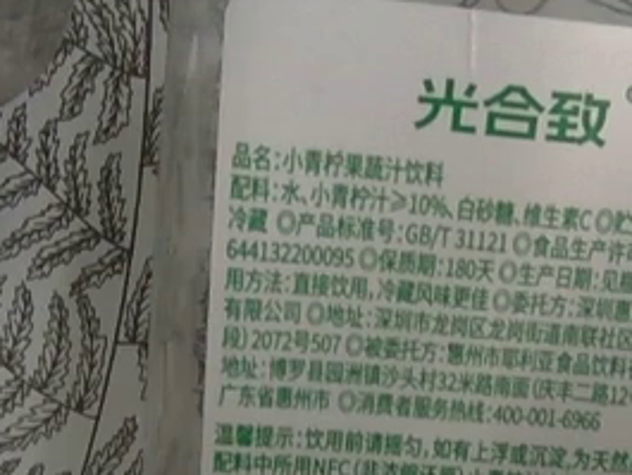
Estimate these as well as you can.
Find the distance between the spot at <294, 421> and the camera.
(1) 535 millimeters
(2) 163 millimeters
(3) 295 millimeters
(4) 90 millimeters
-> (4)
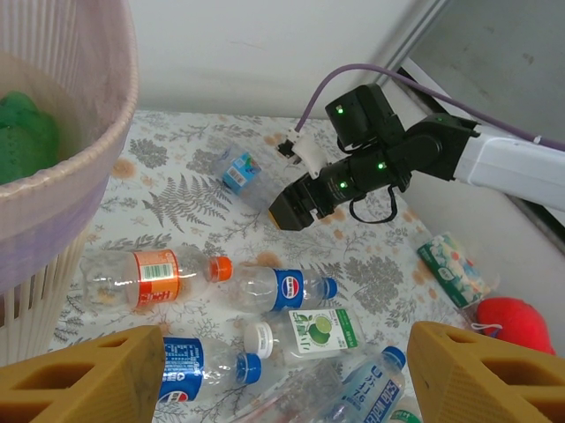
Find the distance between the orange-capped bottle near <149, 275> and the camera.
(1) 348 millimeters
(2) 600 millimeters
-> (1)
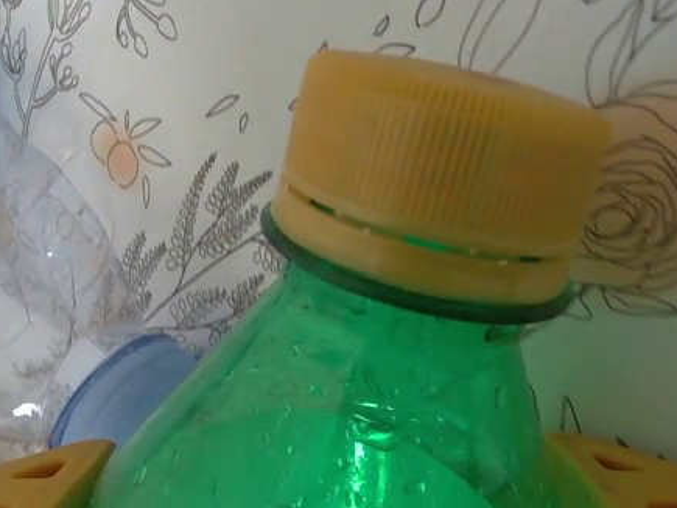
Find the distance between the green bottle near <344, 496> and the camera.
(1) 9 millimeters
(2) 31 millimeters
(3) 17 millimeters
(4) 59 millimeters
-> (4)
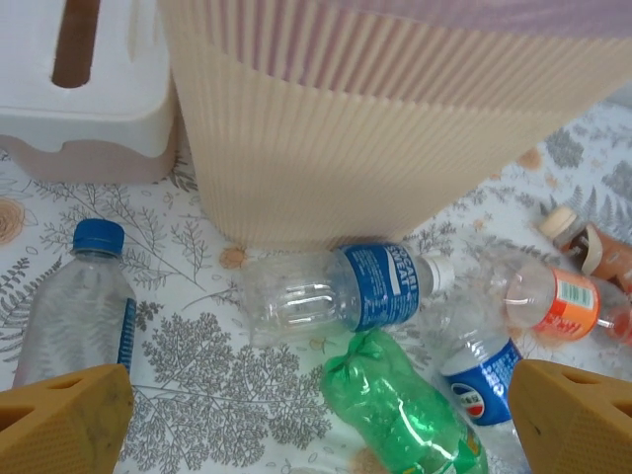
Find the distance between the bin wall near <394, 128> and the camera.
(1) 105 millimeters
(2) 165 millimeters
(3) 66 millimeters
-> (2)
